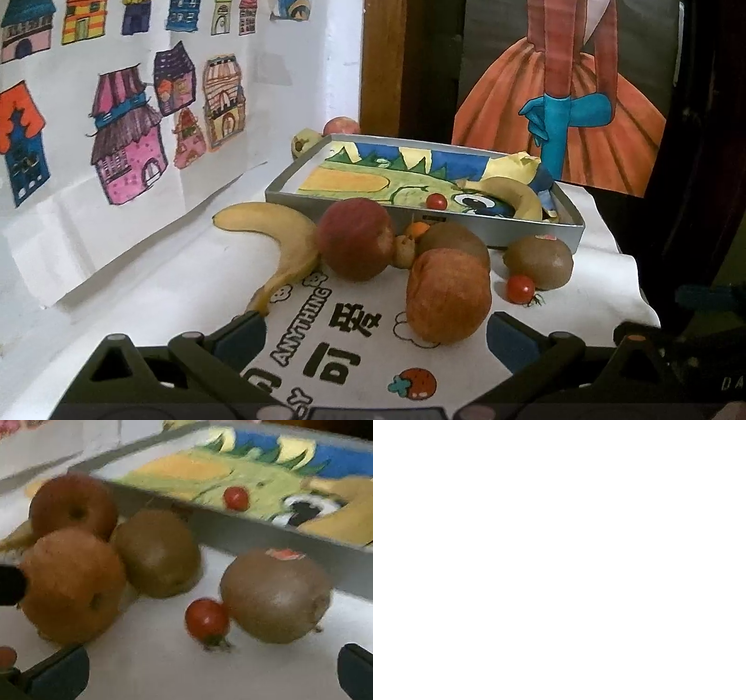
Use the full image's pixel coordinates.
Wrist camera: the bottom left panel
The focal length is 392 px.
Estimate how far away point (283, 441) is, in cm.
50.3
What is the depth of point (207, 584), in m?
0.27
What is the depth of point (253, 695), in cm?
18.6
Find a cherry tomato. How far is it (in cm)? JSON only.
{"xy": [206, 617], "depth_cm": 21.5}
